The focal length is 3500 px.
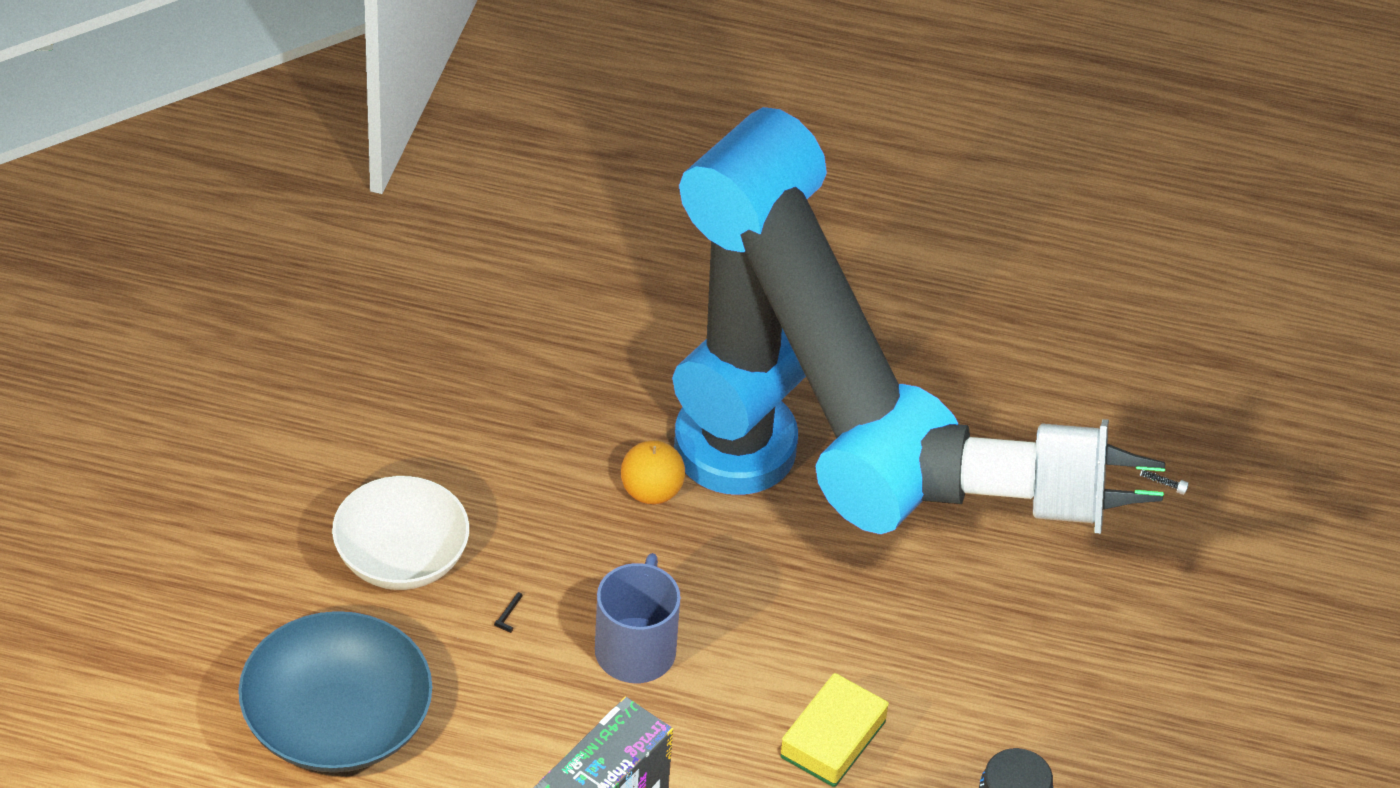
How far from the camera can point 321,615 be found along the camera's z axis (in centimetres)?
345.7

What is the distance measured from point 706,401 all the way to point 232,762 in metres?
0.602

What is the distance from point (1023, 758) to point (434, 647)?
2.003ft

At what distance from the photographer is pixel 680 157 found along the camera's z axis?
12.998 ft

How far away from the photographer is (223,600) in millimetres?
3520

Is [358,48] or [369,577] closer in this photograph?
[369,577]

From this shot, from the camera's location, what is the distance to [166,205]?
3.873 metres

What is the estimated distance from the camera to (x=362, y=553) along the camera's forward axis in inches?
140.13

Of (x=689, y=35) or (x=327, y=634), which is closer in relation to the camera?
(x=327, y=634)

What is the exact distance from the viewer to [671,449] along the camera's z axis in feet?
11.833

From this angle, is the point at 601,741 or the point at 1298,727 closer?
the point at 601,741

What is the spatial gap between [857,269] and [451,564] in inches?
24.91

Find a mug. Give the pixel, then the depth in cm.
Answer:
(637, 622), 352.3 cm

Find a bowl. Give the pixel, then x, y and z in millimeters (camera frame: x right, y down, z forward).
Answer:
(400, 532), at (-306, 142, 3583)

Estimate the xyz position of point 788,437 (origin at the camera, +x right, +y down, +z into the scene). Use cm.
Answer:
(9.2, 4.5, 365.2)

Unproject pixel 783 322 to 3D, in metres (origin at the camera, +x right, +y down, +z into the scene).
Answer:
(0.079, -0.068, 3.333)

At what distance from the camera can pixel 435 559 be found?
140.22 inches

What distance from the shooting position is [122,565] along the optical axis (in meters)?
3.543

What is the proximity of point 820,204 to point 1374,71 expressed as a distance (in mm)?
703
